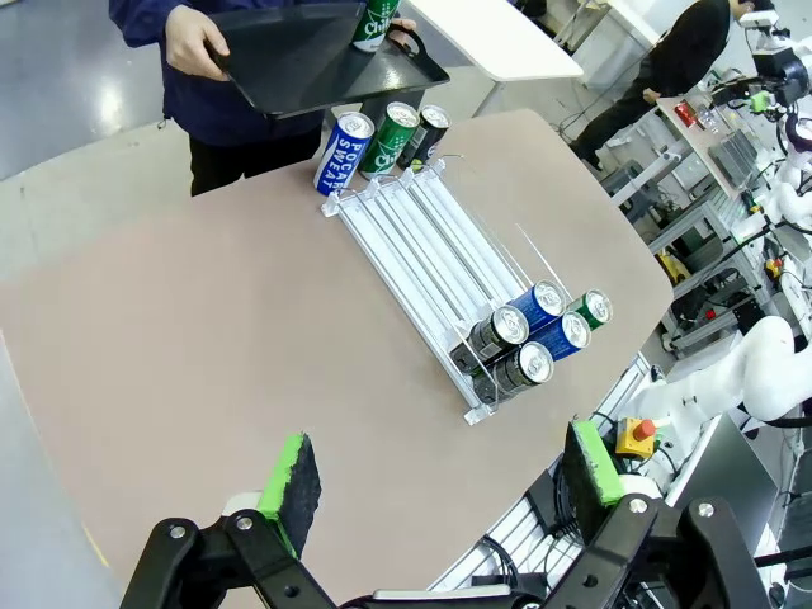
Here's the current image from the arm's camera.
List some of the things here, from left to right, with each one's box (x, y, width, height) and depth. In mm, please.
1. white table: [0, 110, 671, 490]; 476 mm
2. blue soda can: [315, 112, 59, 83]; 577 mm
3. green soda can: [359, 102, 61, 77]; 618 mm
4. black soda can: [397, 105, 53, 66]; 678 mm
5. white table: [410, 0, 174, 115]; 1227 mm
6. blue soda can: [509, 282, 57, 50]; 564 mm
7. blue soda can: [529, 312, 62, 50]; 559 mm
8. green soda can: [567, 289, 46, 41]; 603 mm
9. white table: [612, 96, 131, 110]; 1667 mm
10. red can: [675, 102, 23, 25]; 1719 mm

